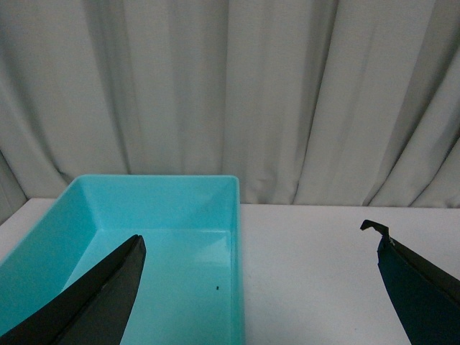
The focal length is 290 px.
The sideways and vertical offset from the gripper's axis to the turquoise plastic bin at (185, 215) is 8 cm left and 21 cm down.
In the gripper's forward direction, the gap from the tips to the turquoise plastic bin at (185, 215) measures 29 cm.
